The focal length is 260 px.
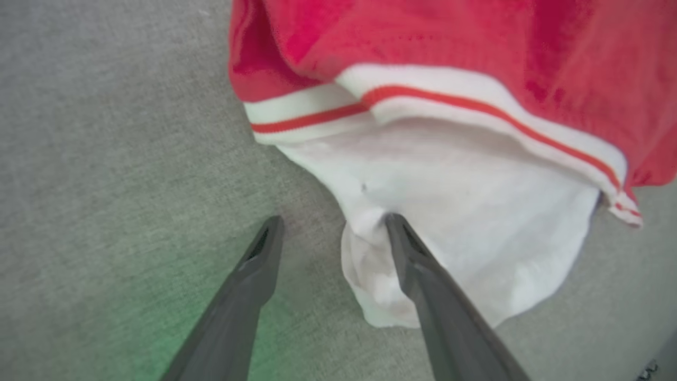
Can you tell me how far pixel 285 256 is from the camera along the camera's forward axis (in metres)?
0.109

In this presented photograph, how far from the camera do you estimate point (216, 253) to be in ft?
0.341

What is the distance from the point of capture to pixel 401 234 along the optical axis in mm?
88

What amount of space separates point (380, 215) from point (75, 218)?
11.4cm

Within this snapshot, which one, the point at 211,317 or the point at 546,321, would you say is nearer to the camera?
the point at 211,317

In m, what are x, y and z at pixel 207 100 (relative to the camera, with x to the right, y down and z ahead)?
(-0.051, -0.033, 0.102)

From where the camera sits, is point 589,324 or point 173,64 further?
point 589,324

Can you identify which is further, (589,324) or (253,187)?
(589,324)

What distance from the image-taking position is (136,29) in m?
0.096

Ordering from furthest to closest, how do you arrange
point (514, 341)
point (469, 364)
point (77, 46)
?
1. point (514, 341)
2. point (77, 46)
3. point (469, 364)

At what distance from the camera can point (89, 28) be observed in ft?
0.304

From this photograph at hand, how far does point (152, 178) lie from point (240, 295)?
0.201ft

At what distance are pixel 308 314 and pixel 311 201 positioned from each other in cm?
4.7

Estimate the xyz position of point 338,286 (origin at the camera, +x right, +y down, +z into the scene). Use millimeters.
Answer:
(1, 44, 112)

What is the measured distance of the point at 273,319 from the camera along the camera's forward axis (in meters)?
0.105

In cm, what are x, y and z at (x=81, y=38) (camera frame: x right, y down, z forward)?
(-9.6, -5.5, 9.2)

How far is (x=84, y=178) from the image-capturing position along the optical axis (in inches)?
3.62

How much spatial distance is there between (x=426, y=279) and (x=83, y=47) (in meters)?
0.145

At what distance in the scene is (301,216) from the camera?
0.113 meters

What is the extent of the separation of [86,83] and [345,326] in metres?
0.139

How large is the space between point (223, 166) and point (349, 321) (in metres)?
0.084

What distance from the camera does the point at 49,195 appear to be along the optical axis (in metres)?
0.089

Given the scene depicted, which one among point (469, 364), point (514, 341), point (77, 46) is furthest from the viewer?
point (514, 341)
